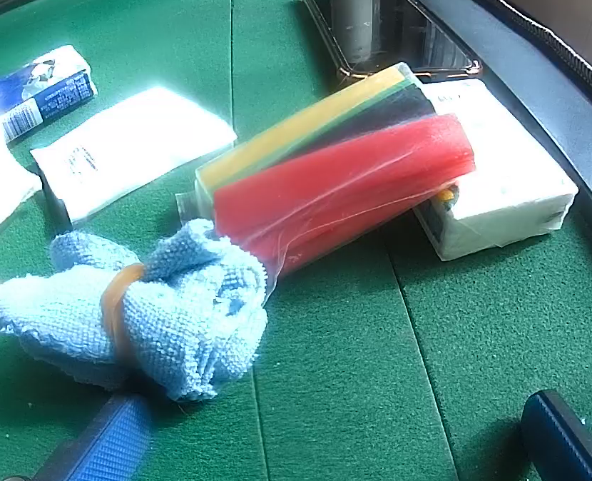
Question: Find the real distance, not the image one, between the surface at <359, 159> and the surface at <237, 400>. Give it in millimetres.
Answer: 76

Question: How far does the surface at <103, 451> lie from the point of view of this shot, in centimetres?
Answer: 8.2

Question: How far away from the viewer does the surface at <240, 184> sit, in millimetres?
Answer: 135

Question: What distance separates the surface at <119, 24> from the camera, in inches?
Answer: 12.4

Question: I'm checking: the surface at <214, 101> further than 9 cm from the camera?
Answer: yes

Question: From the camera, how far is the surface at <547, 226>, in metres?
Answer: 0.139

